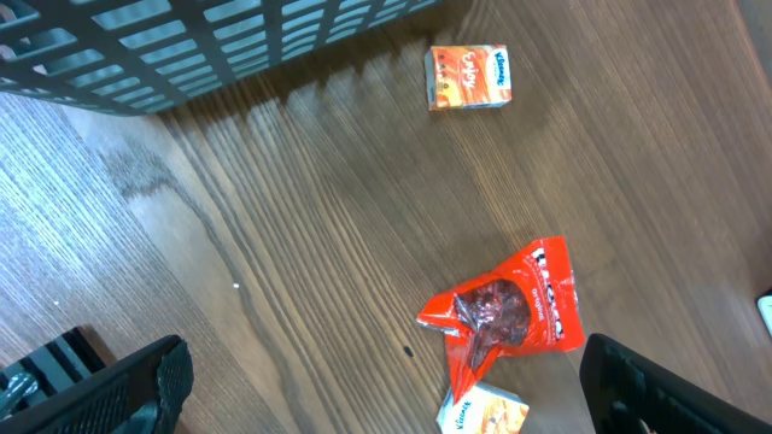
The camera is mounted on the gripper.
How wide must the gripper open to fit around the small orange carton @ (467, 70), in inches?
Around 2.1in
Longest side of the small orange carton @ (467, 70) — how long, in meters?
Around 0.076m
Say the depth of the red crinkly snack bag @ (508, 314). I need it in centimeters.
Around 34.2cm
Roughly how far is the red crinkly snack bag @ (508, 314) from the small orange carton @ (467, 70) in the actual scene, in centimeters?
Around 21.8cm
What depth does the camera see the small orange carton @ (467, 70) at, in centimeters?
Around 34.7cm
